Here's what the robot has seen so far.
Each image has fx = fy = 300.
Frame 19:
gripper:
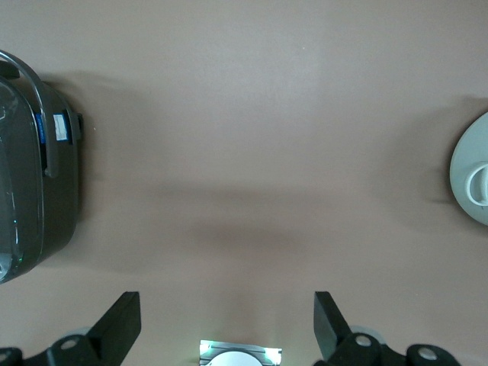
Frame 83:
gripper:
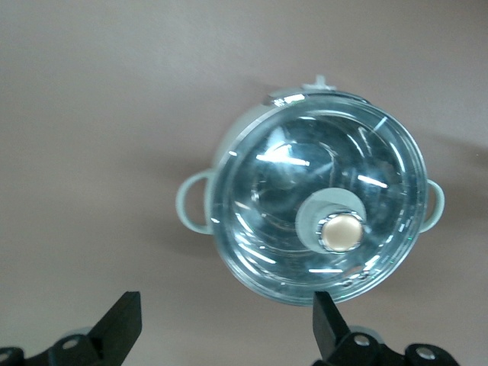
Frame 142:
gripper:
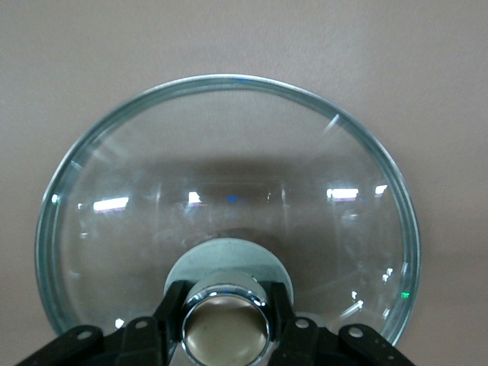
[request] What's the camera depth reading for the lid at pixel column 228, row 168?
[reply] About 18.1 cm from the camera.
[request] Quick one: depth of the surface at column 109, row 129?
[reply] The depth is 17.5 cm.
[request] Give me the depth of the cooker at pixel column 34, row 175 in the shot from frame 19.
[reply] Roughly 45.9 cm from the viewpoint.
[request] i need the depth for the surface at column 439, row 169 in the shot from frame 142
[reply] It's 18.3 cm away.
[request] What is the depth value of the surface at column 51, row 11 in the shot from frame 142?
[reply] Depth: 16.9 cm.
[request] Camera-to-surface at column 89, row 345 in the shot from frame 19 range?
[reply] Approximately 10.4 cm.
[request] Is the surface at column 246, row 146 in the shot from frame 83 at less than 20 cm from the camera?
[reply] no
